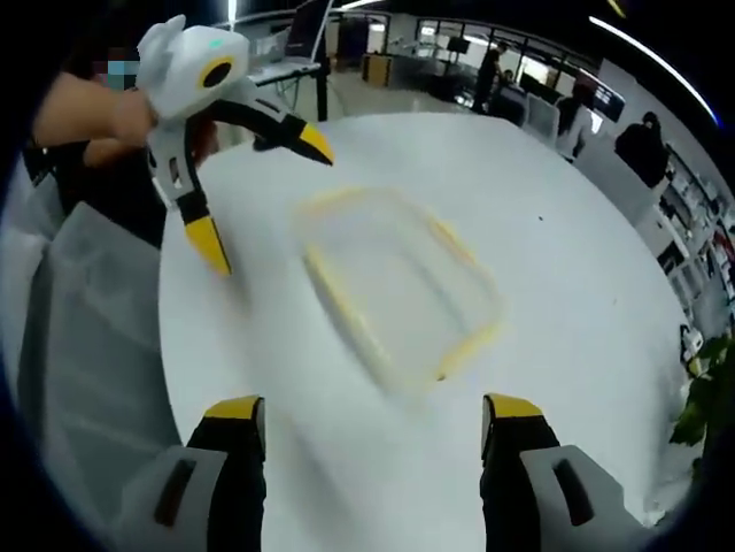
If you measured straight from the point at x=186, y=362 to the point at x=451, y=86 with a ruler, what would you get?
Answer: approx. 522.3 centimetres
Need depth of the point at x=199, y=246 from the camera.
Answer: approx. 14.1 centimetres
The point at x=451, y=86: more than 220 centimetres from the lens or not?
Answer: yes
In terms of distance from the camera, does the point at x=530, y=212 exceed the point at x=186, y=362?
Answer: yes
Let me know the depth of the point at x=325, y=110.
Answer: approx. 68.2 centimetres
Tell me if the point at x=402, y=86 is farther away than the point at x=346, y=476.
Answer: yes
